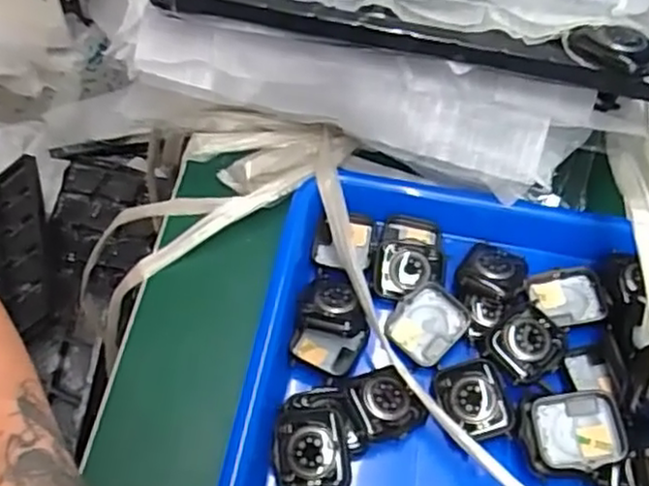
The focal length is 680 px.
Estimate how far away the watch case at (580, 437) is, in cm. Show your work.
Endpoints: (519, 432), (625, 432)
Actual size: about 5.4 cm
Size in pixels = 625 - 519 = 106 px
Distance from the camera = focal length * actual size / size in pixels = 680 * 5.4 / 106 = 34.6 cm
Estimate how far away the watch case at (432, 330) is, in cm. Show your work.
Endpoints: (452, 296), (402, 351)
Actual size: about 4.3 cm
Size in pixels = sqrt((452 - 402)^2 + (351 - 296)^2) = 74 px
Distance from the camera = focal length * actual size / size in pixels = 680 * 4.3 / 74 = 39.5 cm
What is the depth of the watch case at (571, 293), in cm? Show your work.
Endpoints: (528, 297), (606, 297)
Actual size: about 4.7 cm
Size in pixels = 606 - 528 = 78 px
Distance from the camera = focal length * actual size / size in pixels = 680 * 4.7 / 78 = 41.0 cm
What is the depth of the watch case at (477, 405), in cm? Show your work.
Endpoints: (457, 364), (484, 439)
Actual size: about 4.2 cm
Size in pixels = sqrt((484 - 457)^2 + (439 - 364)^2) = 80 px
Distance from the camera = focal length * actual size / size in pixels = 680 * 4.2 / 80 = 35.7 cm
